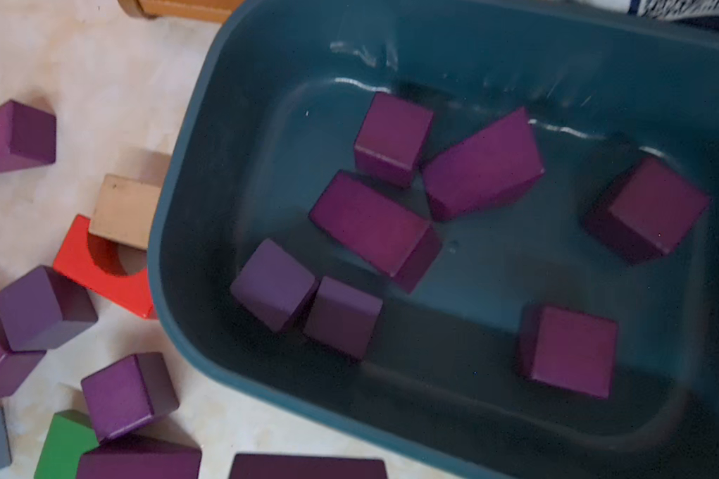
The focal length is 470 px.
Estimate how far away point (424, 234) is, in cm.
21.3
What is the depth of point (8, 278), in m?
0.268
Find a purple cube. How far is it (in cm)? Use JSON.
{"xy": [488, 169], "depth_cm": 21.0}
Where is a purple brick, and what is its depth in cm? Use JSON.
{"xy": [365, 219], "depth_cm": 22.5}
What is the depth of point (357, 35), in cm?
22.4
